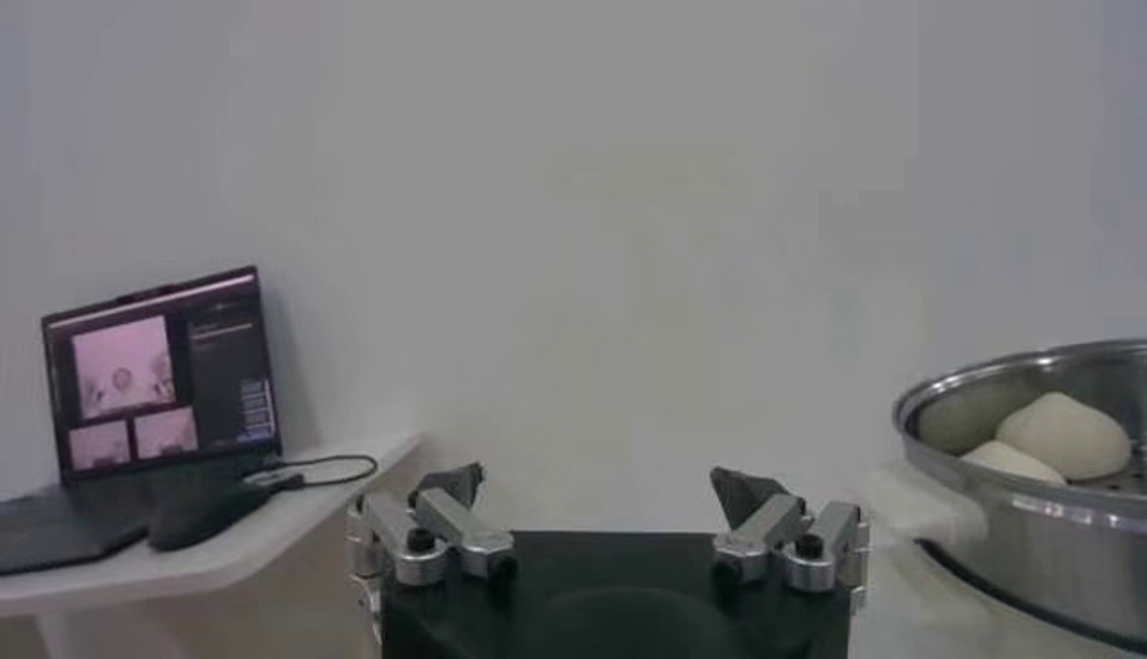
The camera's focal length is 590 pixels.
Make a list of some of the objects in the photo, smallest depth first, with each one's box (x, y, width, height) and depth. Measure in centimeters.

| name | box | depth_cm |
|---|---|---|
| silver metal steamer pot | [894, 340, 253, 312] | 26.7 |
| white steamed bun | [962, 441, 104, 44] | 36.9 |
| white steamed bun | [996, 392, 135, 88] | 42.0 |
| black computer mouse | [149, 482, 132, 70] | 50.0 |
| black laptop | [0, 267, 281, 306] | 77.5 |

